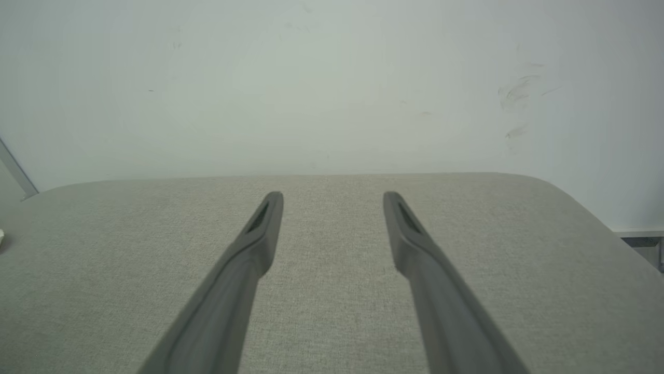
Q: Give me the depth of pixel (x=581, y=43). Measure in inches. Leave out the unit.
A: 18.8
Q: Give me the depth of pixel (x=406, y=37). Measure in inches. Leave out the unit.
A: 19.9
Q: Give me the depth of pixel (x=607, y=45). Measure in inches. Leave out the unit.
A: 18.6
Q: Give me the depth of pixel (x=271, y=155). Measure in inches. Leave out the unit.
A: 25.9
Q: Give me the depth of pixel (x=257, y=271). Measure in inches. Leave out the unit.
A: 3.1
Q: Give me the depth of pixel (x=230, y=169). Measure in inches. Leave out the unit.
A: 27.0
